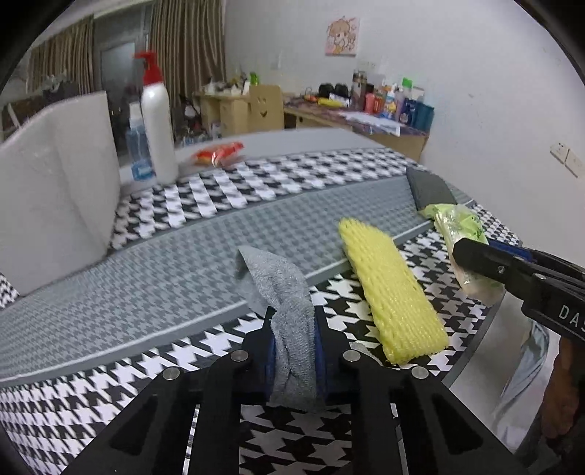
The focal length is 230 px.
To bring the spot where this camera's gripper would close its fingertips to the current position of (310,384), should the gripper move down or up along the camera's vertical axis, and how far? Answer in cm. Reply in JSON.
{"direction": "down", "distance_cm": 2.6}

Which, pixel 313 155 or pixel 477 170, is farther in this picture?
pixel 477 170

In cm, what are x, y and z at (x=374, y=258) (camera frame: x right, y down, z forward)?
(5.7, 0.3, 15.1)

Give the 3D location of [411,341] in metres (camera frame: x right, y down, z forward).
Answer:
(0.067, 0.050, 0.109)

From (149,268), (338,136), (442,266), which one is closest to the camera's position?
(149,268)

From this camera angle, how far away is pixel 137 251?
0.590 feet

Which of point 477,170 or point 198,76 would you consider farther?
point 198,76

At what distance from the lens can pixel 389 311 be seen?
0.117 metres

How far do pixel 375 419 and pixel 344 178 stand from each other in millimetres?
304

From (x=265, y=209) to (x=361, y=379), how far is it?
0.199 m

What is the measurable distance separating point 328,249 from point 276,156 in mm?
229

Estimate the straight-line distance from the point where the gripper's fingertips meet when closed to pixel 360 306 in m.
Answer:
0.055

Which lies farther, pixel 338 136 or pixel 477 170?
pixel 477 170

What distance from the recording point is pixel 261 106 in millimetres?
981

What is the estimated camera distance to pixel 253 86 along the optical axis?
3.123ft

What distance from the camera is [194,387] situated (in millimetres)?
65

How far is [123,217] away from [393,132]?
809mm

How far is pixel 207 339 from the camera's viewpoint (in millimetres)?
130

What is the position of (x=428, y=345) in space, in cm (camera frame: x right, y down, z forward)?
(8.4, 5.7, 11.5)

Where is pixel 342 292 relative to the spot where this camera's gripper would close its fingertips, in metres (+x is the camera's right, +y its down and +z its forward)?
(0.036, -0.006, 0.034)

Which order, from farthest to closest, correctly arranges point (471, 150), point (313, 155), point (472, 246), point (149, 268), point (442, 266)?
1. point (471, 150)
2. point (313, 155)
3. point (442, 266)
4. point (149, 268)
5. point (472, 246)

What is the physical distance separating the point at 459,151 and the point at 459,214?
1011mm

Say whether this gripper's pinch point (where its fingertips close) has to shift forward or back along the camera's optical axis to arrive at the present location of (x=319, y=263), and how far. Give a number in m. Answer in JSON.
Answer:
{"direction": "forward", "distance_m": 0.053}

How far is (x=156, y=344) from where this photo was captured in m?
0.122

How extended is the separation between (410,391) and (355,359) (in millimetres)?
25

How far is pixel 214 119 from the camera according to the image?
81.26 inches

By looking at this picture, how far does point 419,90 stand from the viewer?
771mm
